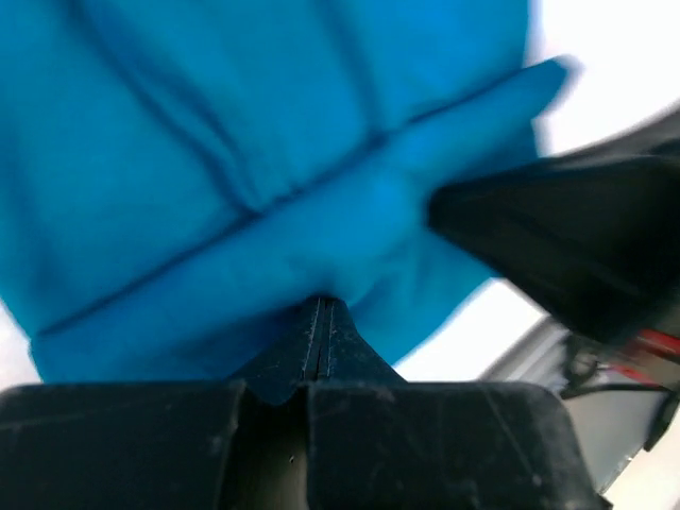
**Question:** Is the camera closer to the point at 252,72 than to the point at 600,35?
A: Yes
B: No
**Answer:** A

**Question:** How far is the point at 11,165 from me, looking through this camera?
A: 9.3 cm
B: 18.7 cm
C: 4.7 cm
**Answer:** A

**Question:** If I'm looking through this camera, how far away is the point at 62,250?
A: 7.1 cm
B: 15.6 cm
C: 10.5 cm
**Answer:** C

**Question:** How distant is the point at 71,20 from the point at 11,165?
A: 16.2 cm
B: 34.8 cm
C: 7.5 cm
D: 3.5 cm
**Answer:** D

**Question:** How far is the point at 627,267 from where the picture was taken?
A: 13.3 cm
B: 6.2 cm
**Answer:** A

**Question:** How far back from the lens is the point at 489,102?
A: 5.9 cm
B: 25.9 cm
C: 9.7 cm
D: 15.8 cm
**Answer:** D

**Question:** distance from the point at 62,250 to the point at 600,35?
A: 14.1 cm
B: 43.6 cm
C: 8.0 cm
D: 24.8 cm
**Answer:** D

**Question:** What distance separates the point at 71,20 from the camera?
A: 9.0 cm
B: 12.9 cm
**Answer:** A

